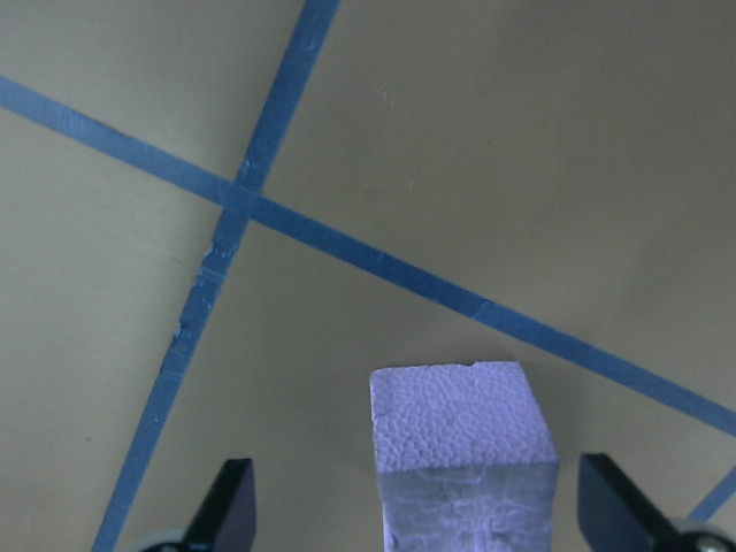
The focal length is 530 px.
[request] Check whether the distance from the camera to the surface at (x=505, y=366) exceeds 40 cm.
[reply] No.
[request] How far is it from the surface at (x=570, y=477) over to the purple block at (x=464, y=443)? Use cm.
[reply] 9.7 cm.
[request] In this picture, how far from the camera is the purple block at (x=464, y=443)? Use cm.
[reply] 16.8 cm.
[request] In three-dimensional space, how far apart are the surface at (x=7, y=73) and the surface at (x=160, y=314)? Use cm.
[reply] 9.7 cm.
[request] What's the camera's distance to the surface at (x=160, y=314)? Use cm.
[reply] 20.9 cm.
[request] The surface at (x=158, y=442) vs the surface at (x=401, y=420), which is nearer the lens?
[reply] The surface at (x=401, y=420).
